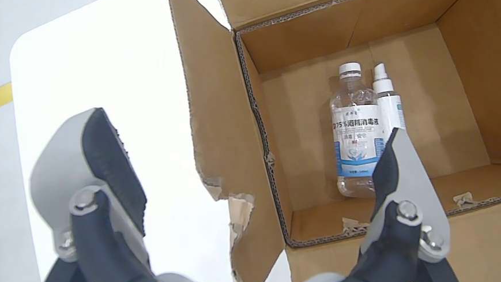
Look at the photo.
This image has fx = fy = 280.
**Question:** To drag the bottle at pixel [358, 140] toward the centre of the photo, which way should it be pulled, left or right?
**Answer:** Left.

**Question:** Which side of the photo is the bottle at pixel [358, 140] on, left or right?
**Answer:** Right.

